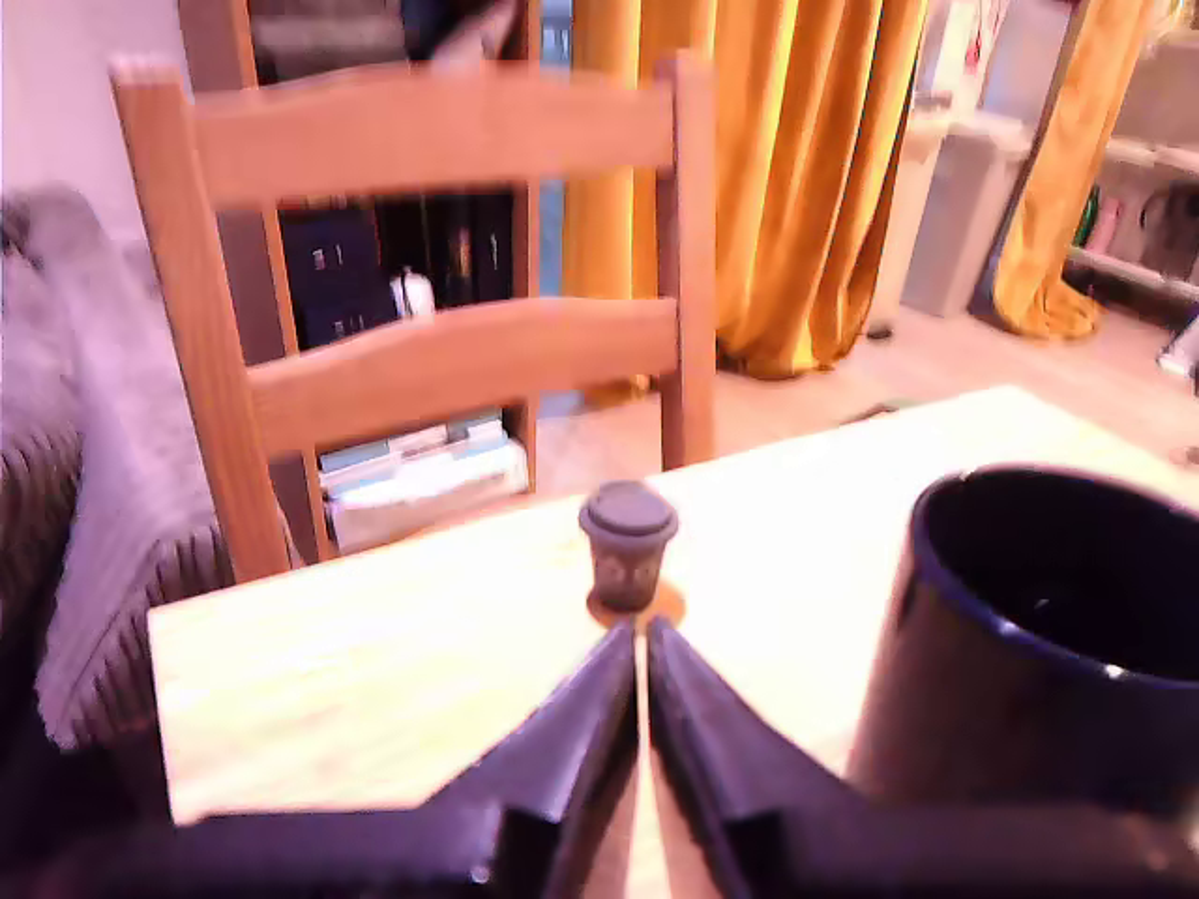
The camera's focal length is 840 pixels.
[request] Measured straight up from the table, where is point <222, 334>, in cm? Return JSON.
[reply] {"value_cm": 3.9}
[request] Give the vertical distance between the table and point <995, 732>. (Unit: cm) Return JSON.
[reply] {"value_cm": 7.0}
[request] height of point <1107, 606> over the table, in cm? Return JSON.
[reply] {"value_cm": 6.2}
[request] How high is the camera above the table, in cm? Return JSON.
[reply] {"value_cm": 21.3}
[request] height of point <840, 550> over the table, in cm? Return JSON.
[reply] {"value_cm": 0.0}
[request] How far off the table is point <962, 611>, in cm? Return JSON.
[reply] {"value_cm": 9.4}
